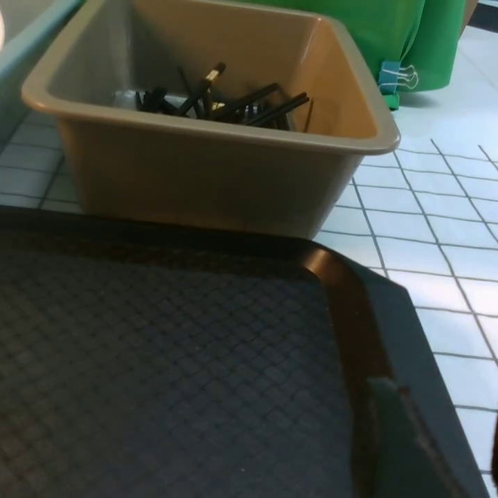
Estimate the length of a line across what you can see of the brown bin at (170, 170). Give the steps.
True span: about 22.9 cm
Opposite edges: (23, 95), (398, 133)
Span in pixels = sqrt((398 - 23)^2 + (133 - 95)^2) = 377 px
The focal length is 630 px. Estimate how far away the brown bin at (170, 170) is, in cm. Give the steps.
Distance = focal length * true span / span in pixels = 630 * 22.9 / 377 = 38.3 cm
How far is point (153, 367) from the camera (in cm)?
31.3
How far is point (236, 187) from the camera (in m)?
0.405
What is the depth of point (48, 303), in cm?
34.3
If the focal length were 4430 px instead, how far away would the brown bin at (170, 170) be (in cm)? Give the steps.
Distance = focal length * true span / span in pixels = 4430 * 22.9 / 377 = 269.1 cm
